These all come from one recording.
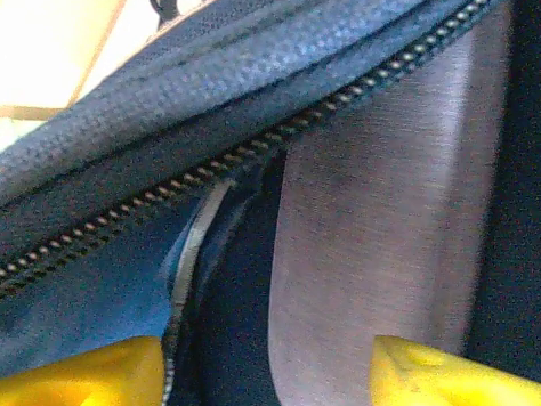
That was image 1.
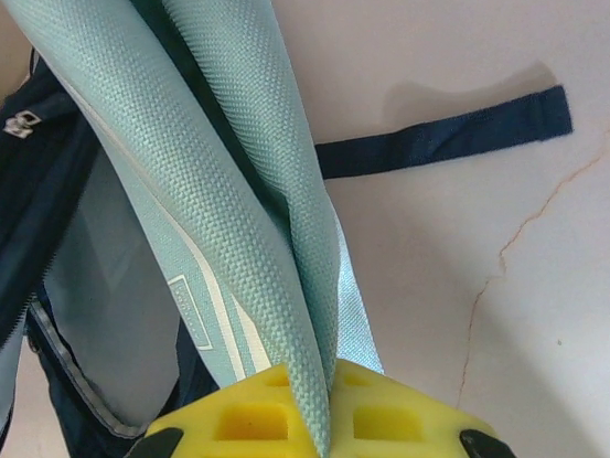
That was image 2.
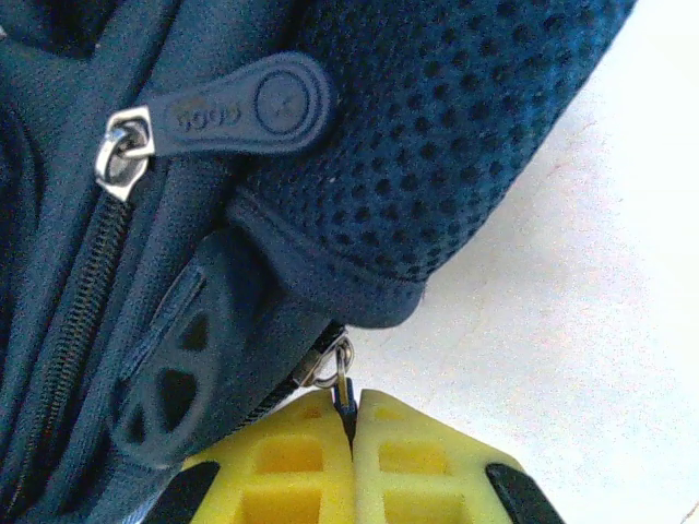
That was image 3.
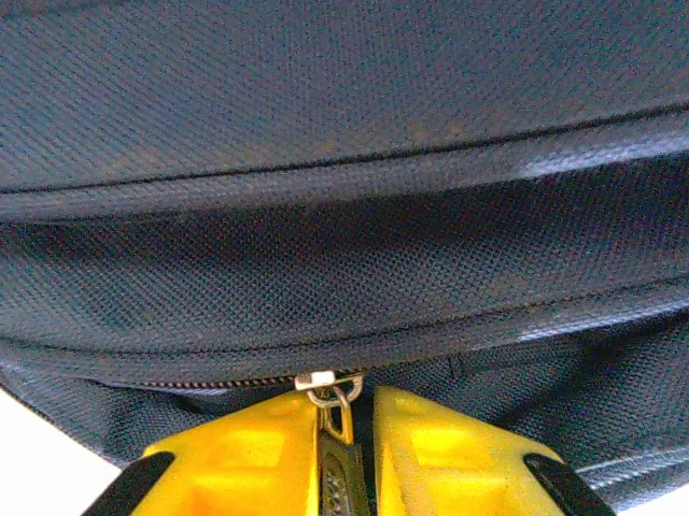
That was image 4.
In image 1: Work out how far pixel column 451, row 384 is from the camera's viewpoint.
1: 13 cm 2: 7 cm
2
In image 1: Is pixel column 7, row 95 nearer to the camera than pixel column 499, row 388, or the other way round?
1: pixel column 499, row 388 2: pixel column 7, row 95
1
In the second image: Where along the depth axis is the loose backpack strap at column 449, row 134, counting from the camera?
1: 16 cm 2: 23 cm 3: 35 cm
2
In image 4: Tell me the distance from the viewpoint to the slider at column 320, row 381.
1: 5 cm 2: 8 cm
2
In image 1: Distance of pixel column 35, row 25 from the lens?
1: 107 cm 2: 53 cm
2
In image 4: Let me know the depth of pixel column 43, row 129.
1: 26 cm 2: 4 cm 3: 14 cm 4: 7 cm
4
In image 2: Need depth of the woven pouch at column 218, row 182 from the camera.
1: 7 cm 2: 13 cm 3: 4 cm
1
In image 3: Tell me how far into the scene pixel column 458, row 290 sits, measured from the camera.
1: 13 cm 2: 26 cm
1
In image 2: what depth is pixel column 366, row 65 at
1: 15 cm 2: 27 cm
2
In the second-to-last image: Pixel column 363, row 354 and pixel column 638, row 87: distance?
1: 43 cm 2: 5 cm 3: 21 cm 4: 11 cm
4
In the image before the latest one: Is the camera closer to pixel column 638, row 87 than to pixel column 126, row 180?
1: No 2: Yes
1
